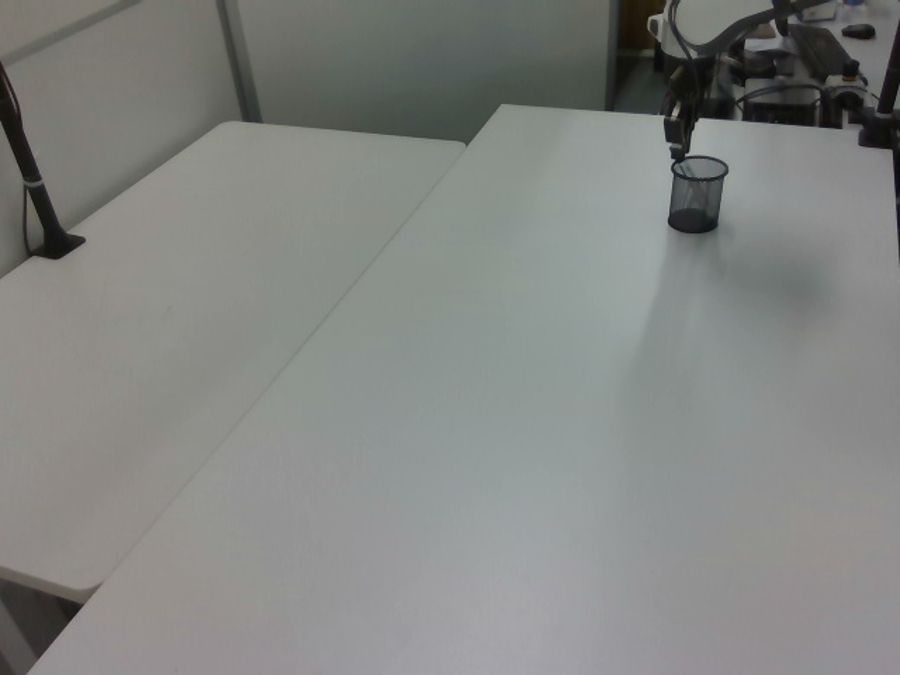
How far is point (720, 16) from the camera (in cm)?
107.9
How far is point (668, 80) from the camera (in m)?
1.300
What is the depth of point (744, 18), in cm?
106.6
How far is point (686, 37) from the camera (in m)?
1.123
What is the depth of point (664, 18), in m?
1.247
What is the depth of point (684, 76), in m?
1.278
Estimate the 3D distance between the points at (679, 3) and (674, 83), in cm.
19.2
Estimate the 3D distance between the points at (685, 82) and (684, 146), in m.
0.120
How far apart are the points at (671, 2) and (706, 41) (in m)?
0.147
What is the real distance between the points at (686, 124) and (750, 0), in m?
0.303
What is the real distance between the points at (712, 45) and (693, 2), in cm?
6.0
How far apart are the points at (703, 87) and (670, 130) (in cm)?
7.7
